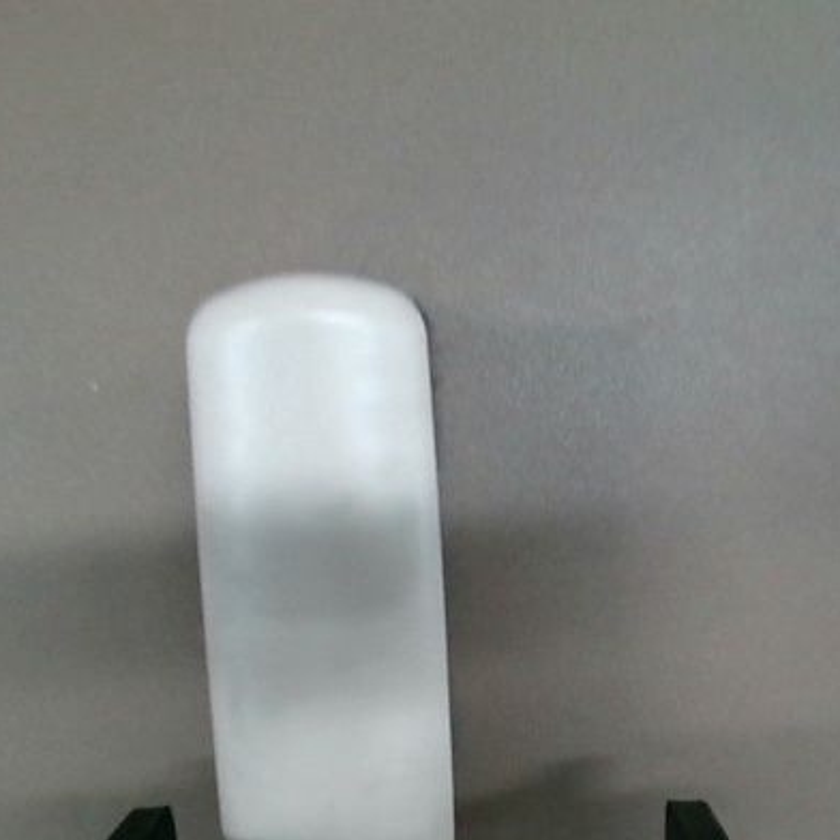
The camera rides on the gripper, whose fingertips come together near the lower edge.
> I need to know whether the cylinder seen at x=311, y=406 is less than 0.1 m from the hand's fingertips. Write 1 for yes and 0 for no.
1
